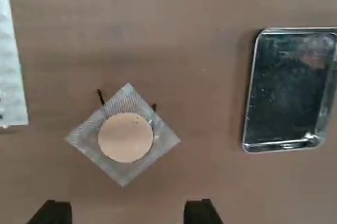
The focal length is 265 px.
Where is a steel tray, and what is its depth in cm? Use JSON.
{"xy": [294, 88], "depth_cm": 56.1}
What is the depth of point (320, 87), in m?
0.569
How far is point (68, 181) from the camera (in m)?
0.553
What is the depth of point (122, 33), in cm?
46.7
